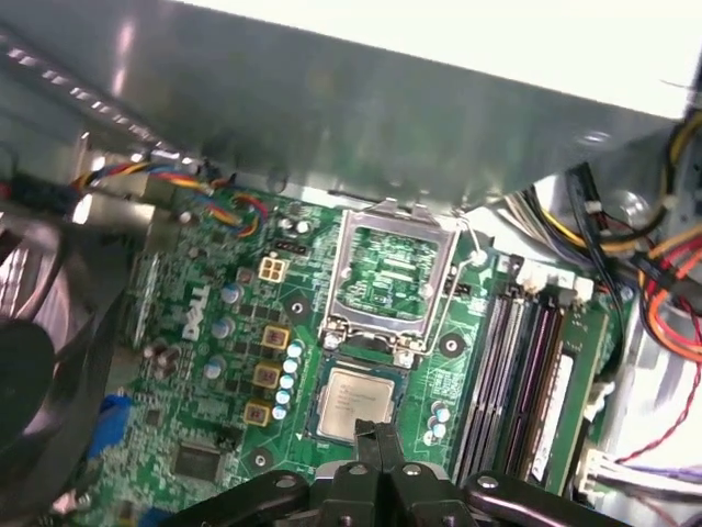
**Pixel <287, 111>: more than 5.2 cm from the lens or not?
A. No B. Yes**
B.

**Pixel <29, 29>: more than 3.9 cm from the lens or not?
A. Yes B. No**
A.

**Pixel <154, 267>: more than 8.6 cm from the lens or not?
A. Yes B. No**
A.

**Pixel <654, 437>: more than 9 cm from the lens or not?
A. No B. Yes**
B.

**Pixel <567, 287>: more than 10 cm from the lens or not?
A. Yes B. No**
A.

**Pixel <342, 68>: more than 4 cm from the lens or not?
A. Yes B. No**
A.

